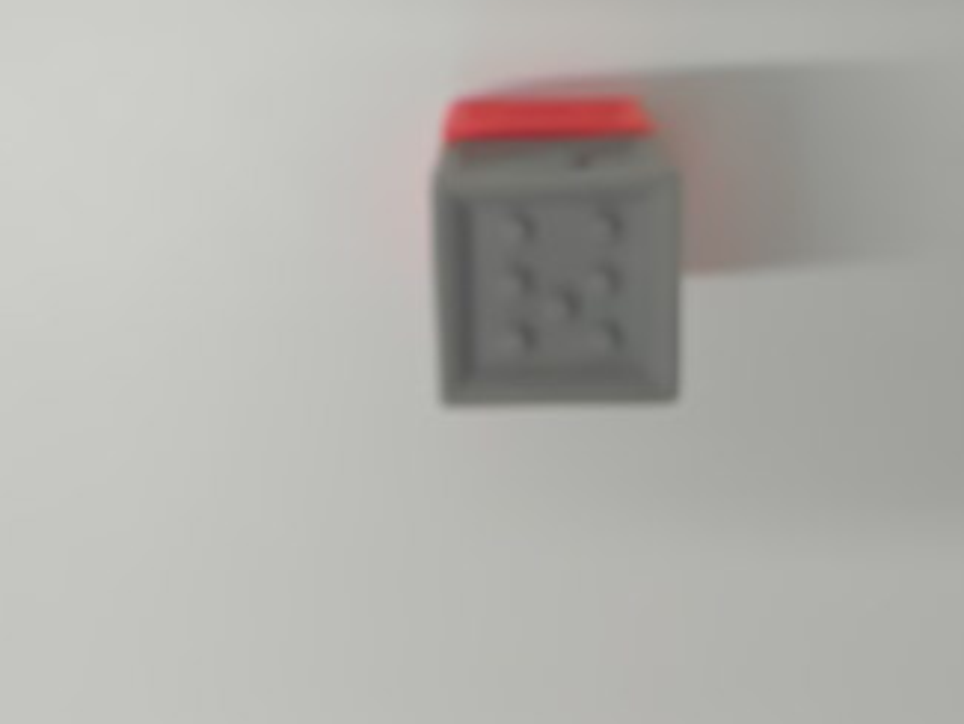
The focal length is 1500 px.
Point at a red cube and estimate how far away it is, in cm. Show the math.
Location: (547, 120)
Endpoints: (445, 119), (647, 113)
Size in pixels = √((647 − 445)² + (119 − 113)²) = 202 px
True size ≈ 5.5 cm
Depth = focal length × true size ÷ size in pixels = 1500 × 5.5 ÷ 202 = 40.8 cm
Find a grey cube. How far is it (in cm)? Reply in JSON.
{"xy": [562, 286], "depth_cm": 33.6}
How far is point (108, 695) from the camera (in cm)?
47.3
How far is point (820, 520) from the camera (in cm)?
45.3
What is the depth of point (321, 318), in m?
0.443
